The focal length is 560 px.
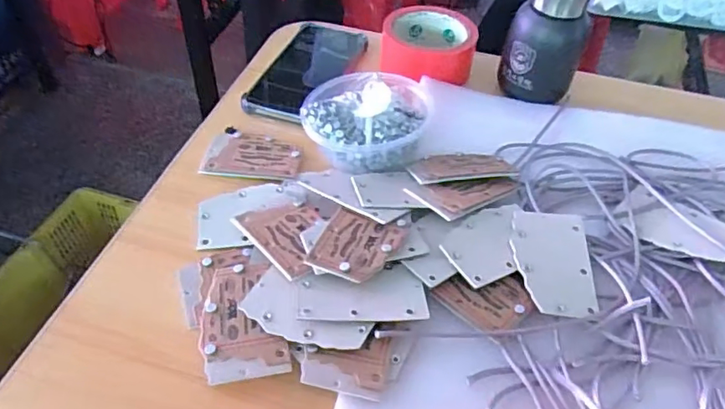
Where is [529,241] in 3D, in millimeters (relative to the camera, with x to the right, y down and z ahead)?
(121, 27, 405)

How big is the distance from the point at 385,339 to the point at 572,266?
14.7 cm

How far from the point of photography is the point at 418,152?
48.2 cm

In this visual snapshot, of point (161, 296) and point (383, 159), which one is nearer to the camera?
point (161, 296)

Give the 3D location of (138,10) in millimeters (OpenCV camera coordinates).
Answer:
(-713, -617, 1775)

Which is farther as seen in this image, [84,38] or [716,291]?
[84,38]

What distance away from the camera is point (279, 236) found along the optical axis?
40.7 centimetres

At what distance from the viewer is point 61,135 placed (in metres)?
1.70

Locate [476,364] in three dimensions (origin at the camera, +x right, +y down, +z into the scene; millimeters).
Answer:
(73, 102, 354)

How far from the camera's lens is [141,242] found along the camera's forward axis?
0.42 metres

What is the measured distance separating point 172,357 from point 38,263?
30.74 inches

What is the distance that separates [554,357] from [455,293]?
2.94 inches

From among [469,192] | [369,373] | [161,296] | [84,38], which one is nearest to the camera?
[369,373]

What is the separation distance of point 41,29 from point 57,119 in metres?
0.26

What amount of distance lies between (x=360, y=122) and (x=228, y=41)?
2.168 ft

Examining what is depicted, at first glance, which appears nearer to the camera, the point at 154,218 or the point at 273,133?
the point at 154,218

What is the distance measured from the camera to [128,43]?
1.77 metres

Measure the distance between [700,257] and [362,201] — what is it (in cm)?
25.2

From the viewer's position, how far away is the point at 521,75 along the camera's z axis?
547 millimetres

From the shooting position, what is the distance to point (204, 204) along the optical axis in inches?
17.56

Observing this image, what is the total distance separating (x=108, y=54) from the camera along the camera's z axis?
5.672 feet

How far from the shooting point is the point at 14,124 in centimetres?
155.2

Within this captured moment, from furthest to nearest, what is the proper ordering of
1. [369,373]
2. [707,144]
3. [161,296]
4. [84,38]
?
[84,38] → [707,144] → [161,296] → [369,373]
